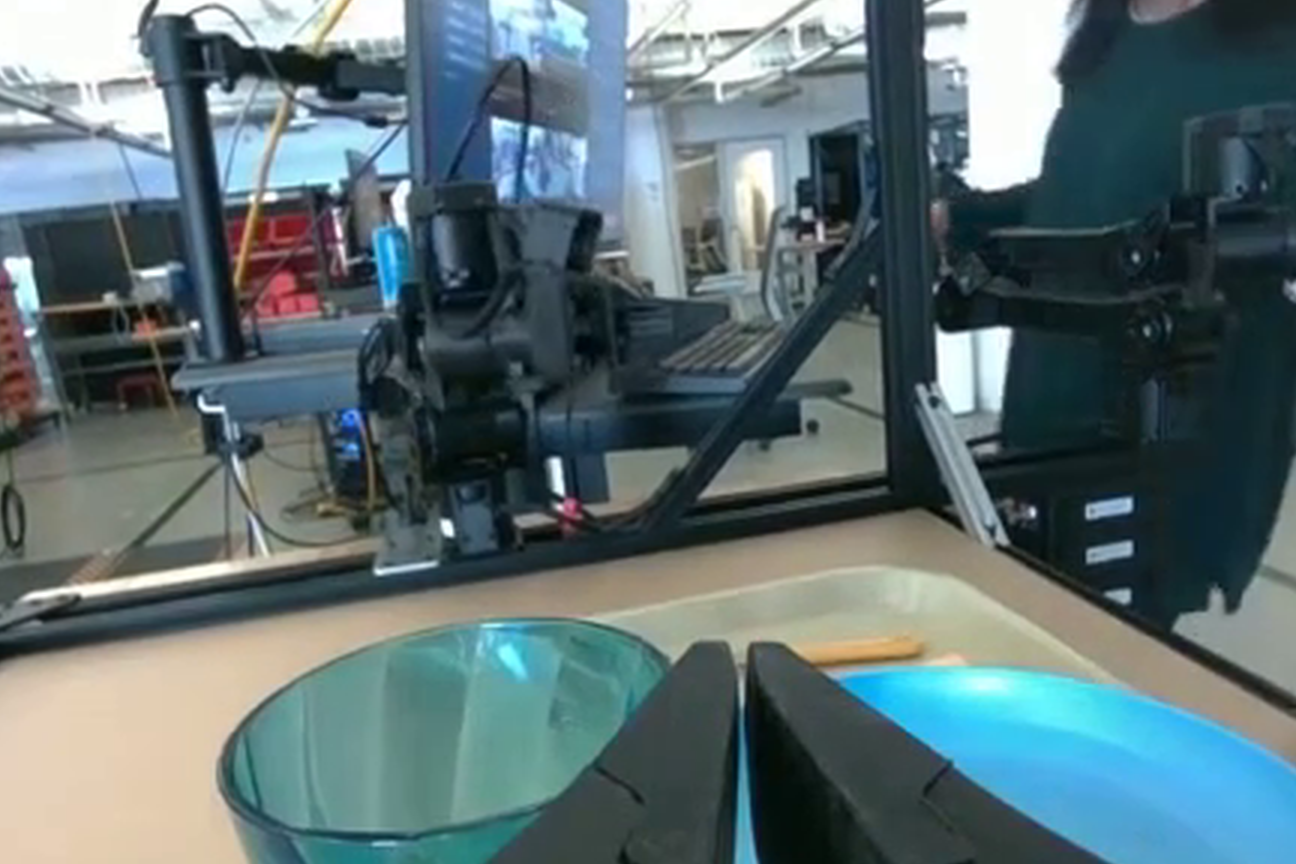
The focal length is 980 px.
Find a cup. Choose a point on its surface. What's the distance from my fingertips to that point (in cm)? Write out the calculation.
Where the fingertips would meet: at (740, 685), depth ≈ 11.0 cm
Cup: at (448, 751), depth ≈ 23.5 cm
Ahead = object depth − fingertip depth = 23.5 − 11.0 = 12.5 cm
Right of the fingertips ≈ -5.9 cm
Down from the fingertips ≈ 3.8 cm
Distance = √(ahead² + right² + down²) = √(12.5² + (-5.9)² + 3.8²) = 14.3 cm
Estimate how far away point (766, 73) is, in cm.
500.8
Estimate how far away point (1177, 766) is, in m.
0.387
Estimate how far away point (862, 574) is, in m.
0.657
